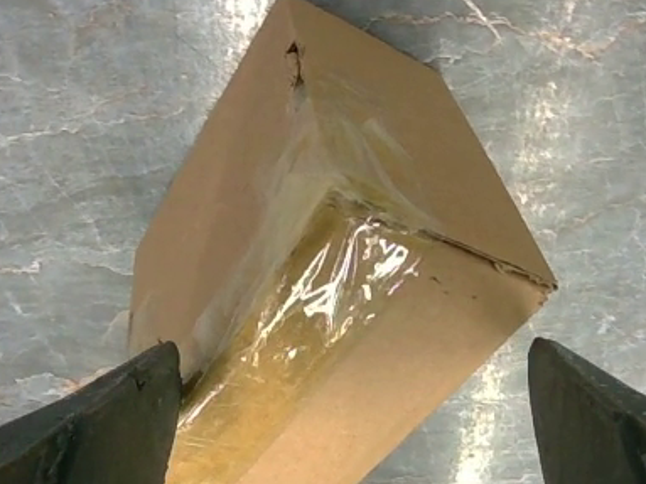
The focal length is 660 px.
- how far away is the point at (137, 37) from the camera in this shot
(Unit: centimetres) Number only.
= 22.1
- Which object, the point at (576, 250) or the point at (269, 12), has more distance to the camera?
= point at (576, 250)
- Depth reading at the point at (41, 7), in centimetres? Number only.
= 21.8
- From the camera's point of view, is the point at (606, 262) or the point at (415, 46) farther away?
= point at (606, 262)
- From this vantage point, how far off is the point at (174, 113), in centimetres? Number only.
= 23.4
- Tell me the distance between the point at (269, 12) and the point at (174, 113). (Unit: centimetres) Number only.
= 5.0
